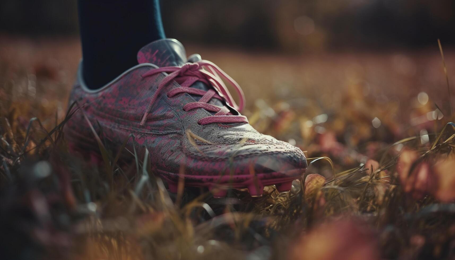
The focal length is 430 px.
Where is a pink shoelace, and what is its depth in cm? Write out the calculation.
Location: (207, 78)
Edges: (143, 73), (243, 104)
Size in the image = sqrt((243 - 143)^2 + (104 - 73)^2) = 105 px
True size: about 12.6 cm
Depth = focal length * true size / size in the image = 430 * 12.6 / 105 = 51.6 cm
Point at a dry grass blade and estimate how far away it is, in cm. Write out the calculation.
Location: (446, 76)
Edges: (438, 39), (451, 116)
Size in the image = sqrt((451 - 438)^2 + (116 - 39)^2) = 78 px
True size: about 9.0 cm
Depth = focal length * true size / size in the image = 430 * 9.0 / 78 = 49.6 cm
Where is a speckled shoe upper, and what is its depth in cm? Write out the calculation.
Location: (181, 121)
Edges: (75, 83), (303, 168)
Size in the image = sqrt((303 - 75)^2 + (168 - 83)^2) = 243 px
True size: about 27.7 cm
Depth = focal length * true size / size in the image = 430 * 27.7 / 243 = 49.0 cm
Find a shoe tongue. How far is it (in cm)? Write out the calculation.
Location: (171, 59)
Edges: (149, 43), (224, 104)
Size in the image = sqrt((224 - 149)^2 + (104 - 43)^2) = 97 px
True size: about 11.9 cm
Depth = focal length * true size / size in the image = 430 * 11.9 / 97 = 52.8 cm
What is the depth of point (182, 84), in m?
0.511
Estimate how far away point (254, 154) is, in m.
0.413
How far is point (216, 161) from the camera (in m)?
0.423
